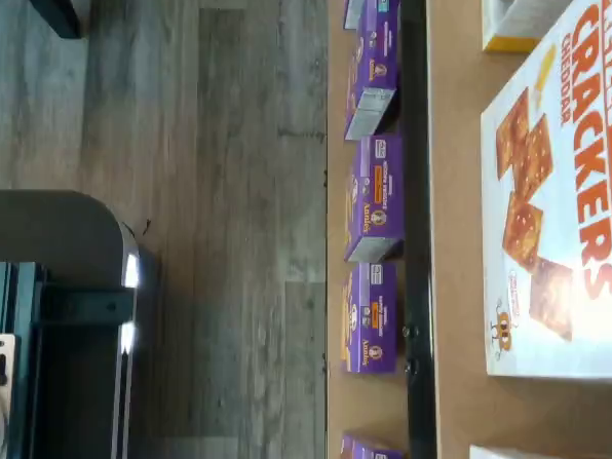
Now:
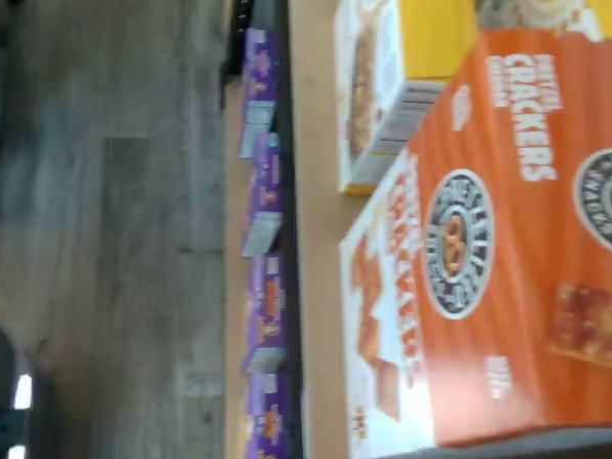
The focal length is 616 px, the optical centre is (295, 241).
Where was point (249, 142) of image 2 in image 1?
[356, 7]
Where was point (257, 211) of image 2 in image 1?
[363, 87]
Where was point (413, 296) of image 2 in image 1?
[605, 177]
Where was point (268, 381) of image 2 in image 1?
[374, 272]
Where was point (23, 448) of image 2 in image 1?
[132, 325]
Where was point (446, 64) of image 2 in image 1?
out of view
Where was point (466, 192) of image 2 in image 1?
out of view
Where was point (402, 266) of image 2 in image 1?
[587, 136]
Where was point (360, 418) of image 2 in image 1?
[505, 327]
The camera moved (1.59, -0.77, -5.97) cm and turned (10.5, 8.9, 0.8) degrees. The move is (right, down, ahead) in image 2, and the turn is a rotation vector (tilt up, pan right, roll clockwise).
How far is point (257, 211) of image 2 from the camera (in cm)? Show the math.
In image 1: (363, 87)
Lens distortion: small
Corrected for the turn = (363, 87) rotated by (-10.5, -8.9, -0.8) degrees = (265, 203)
Disparity in x = 265 - 257 = 8 px, too small to triangulate
Estimated depth ≈ 94.6 cm
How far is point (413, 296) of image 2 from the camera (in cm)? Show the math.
In image 1: (605, 177)
Lens distortion: small
Corrected for the turn = (605, 177) rotated by (-10.5, -8.9, -0.8) degrees = (492, 287)
Disparity in x = 492 - 413 = 79 px
Pixels from centre = 492 - 295 = 197 px
Depth = (focal length · move right - pixels from centre · move ahead) / disparity = (616 · 1.59 - 197 · (-5.97)) / 79 = (979.44 - (-1176.09)) / 79 = 2155.53 / 79 = 27.3 cm
